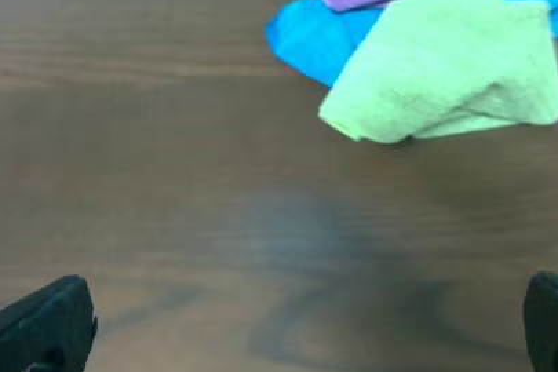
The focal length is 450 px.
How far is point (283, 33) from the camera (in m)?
0.396
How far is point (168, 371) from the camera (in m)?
0.252
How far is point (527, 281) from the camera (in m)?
0.281
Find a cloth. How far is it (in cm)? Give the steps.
Position in the image: (451, 72)
Endpoints: (345, 68), (554, 44)
Size in the image = √((554 − 345)² + (68 − 44)²) = 210 px
Physical size ≈ 14.0 cm
Depth = focal length × physical size ÷ size in the image = 450 × 14.0 ÷ 210 = 30.0 cm
